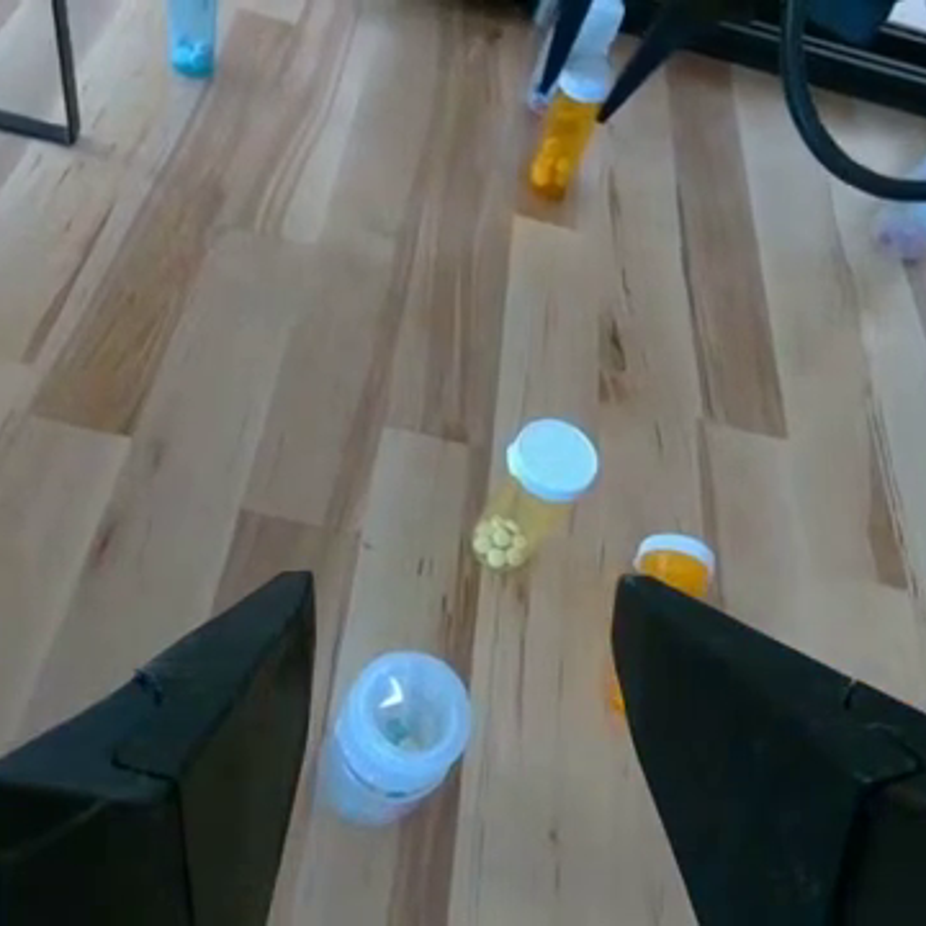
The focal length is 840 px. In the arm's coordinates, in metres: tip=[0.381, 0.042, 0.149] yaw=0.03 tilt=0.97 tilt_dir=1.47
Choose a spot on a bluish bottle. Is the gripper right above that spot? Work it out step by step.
Bluish bottle: at (399, 716)
Going straight down, the gripper lands at: (335, 853)
Gap right in the picture ≈ 0.009 m
Gap up in the picture ≈ 0.023 m
Picture right, in the arm's axes = (cos(yaw), sin(yaw)) = (cos(0.03), sin(0.03)) = (1.000, 0.030)
Picture up, in the arm's axes = (-sin(yaw), cos(yaw)) = (-0.030, 1.000)
Move = gap right × picture right + gap up × picture up = 0.009 × (1.000, 0.030) + 0.023 × (-0.030, 1.000) = (0.008, 0.023) m
Goal = tip + move = (0.381, 0.042) + (0.008, 0.023) = (0.389, 0.065) m
Length of the move = √(0.008² + 0.023²) = 0.024 m
Lined up (within 0.02 m)? 0.024 ≥ 0.02, so no
